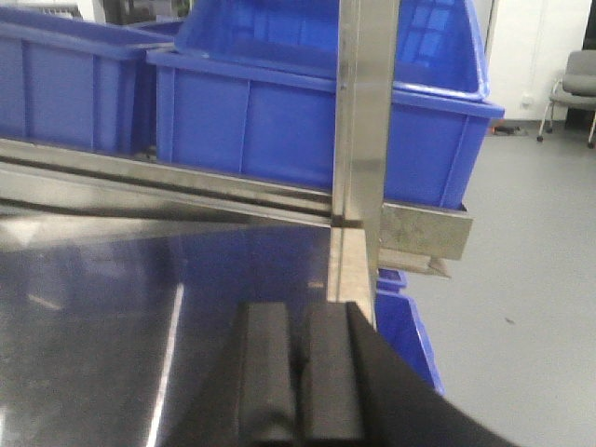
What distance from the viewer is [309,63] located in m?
0.882

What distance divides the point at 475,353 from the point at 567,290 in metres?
0.603

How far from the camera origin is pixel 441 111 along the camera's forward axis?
1.980ft

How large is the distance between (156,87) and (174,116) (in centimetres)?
4.4

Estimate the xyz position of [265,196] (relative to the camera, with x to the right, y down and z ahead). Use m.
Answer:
(-0.050, -0.015, 0.630)

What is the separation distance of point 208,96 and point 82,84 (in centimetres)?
16.9

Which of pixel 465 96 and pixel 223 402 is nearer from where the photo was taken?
pixel 223 402

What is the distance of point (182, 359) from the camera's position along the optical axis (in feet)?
1.117

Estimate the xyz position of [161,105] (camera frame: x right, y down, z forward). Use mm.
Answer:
(-192, -139, 631)

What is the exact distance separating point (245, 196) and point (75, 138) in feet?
0.830

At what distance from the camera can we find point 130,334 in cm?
36.7

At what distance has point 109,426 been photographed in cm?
28.5

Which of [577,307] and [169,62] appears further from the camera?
[577,307]

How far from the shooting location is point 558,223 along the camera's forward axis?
239.6cm

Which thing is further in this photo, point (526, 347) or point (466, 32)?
point (526, 347)

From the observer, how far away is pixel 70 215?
61.6 centimetres

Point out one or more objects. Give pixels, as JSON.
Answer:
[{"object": "grey chair", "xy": [573, 93]}]

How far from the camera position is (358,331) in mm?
103
